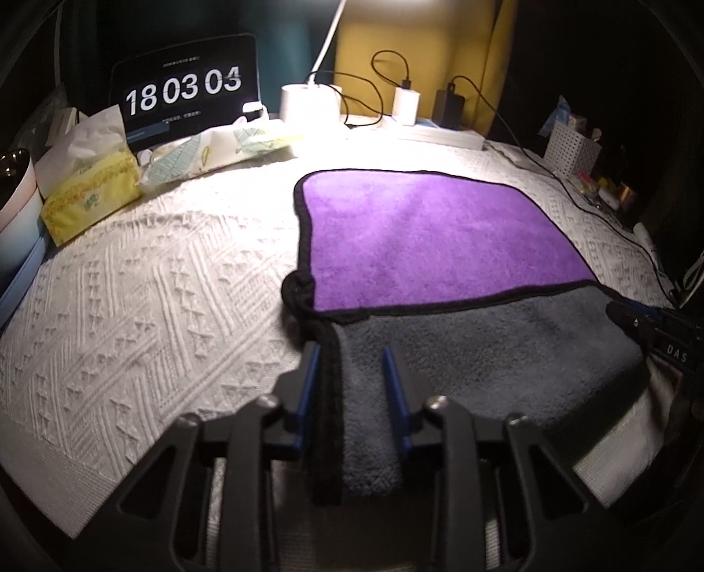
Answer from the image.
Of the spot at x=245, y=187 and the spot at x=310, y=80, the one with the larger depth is the spot at x=310, y=80.
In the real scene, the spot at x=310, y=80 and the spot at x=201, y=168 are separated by two hundred twenty-eight millimetres, point to point.
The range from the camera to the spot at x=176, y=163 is two hundred seven millimetres.
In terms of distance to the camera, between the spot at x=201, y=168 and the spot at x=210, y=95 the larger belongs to the spot at x=210, y=95.
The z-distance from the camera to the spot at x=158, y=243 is one hundred seventy-four millimetres.
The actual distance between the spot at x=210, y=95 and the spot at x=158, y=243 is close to two hundred eighty millimetres.
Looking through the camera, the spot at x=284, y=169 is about two hundred sixty-three millimetres away.
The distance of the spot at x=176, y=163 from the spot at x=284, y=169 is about one hundred seventeen millimetres.
